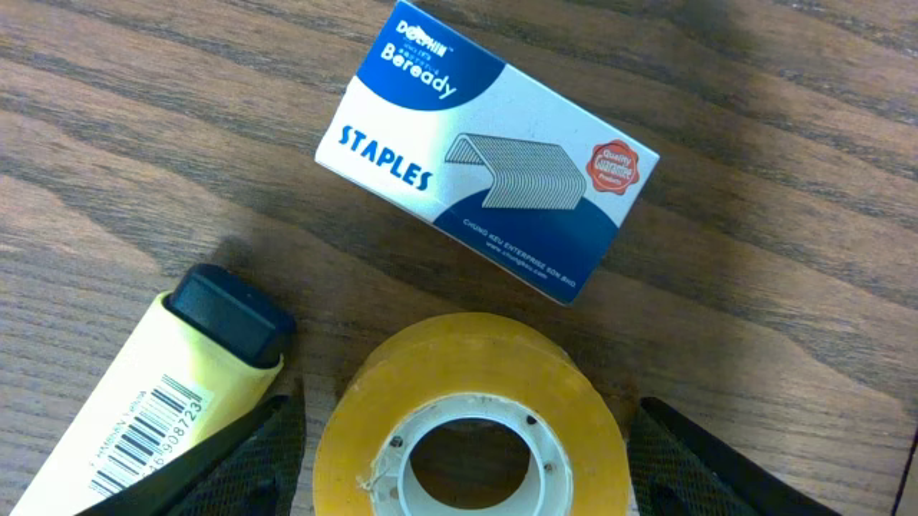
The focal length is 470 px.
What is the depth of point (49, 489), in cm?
8.2
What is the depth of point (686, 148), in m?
0.093
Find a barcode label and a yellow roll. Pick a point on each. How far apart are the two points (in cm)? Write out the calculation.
Barcode label: pixel (148, 437), depth ≈ 8.2 cm
Yellow roll: pixel (466, 366), depth ≈ 7.8 cm
Offset in the image plane ≈ 5.8 cm
Depth offset = 8.2 − 7.8 = 0.4 cm
Straight-line distance = √(offset in the image plane² + depth offset²) = √(5.8² + 0.4²) = 5.8 cm
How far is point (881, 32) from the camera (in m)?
0.092
